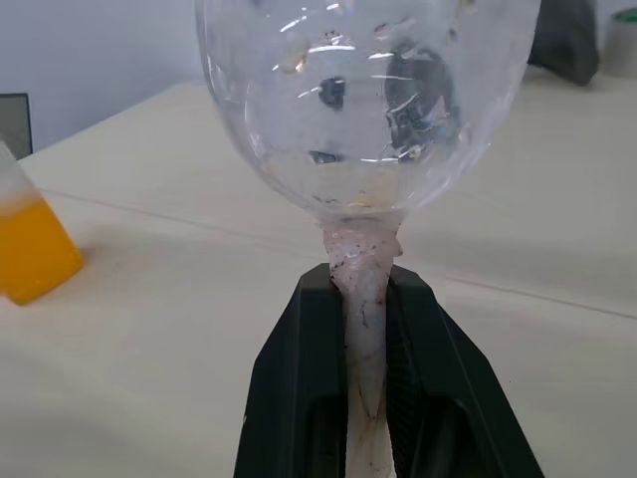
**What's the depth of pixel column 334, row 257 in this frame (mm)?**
80 mm.

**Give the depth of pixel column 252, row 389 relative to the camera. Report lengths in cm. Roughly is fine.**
6 cm.

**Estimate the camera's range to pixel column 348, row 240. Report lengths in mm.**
80 mm.

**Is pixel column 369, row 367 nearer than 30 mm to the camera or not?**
Nope.

